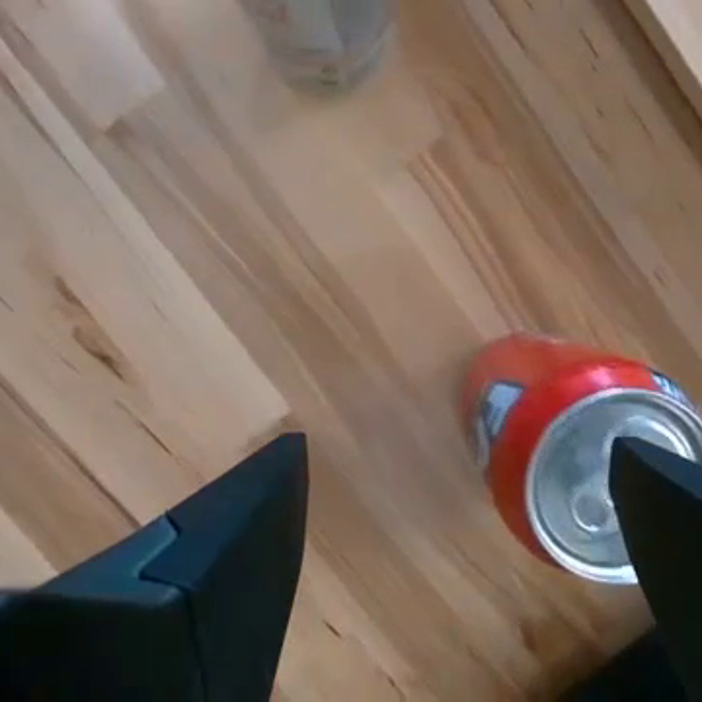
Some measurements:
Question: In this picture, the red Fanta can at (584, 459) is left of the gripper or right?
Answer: right

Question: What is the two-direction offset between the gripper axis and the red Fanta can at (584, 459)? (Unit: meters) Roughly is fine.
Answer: 0.04 right; 0.03 down

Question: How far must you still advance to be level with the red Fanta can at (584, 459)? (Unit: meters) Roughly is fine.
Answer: 0.06

